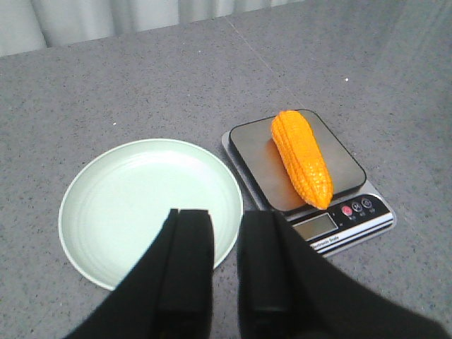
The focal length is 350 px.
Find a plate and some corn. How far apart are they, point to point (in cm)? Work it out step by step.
Plate: at (118, 201), depth ≈ 40.8 cm
Corn: at (292, 134), depth ≈ 40.8 cm
Difference in the image plane ≈ 22.0 cm
Depth difference = 40.8 - 40.8 = 0.0 cm
Distance = sqrt(difference in the image plane^2 + depth difference^2) = sqrt(22.0^2 + 0.0^2) = 22.0 cm
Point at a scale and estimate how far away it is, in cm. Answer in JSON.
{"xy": [358, 215], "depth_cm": 40.2}
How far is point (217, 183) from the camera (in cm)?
43.4
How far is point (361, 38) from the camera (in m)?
0.69
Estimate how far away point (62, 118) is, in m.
0.50
